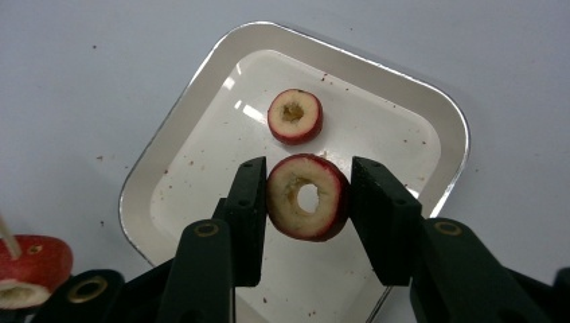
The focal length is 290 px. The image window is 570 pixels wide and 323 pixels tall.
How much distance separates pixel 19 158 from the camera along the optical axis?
236 mm

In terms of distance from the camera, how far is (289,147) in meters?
0.16

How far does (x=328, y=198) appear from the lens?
8.0 cm

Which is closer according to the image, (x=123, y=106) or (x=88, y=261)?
(x=88, y=261)

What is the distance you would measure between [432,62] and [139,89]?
196 mm

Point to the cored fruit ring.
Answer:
(307, 197)

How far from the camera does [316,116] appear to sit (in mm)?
145

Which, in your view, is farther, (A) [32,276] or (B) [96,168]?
(B) [96,168]

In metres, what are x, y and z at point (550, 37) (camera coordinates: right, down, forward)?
(0.130, -0.061, 0.142)

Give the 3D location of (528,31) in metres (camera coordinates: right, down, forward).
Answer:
(0.122, -0.065, 0.145)

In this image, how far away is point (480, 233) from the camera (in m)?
0.13

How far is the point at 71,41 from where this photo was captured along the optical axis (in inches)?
9.96

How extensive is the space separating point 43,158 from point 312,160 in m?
0.24

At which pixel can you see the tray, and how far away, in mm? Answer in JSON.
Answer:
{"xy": [430, 113], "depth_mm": 142}

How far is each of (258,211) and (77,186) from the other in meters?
0.20

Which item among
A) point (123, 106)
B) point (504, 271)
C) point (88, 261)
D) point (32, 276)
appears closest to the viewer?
point (504, 271)

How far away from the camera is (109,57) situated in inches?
9.19

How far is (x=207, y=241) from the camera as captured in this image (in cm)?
6.3

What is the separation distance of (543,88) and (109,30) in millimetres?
297
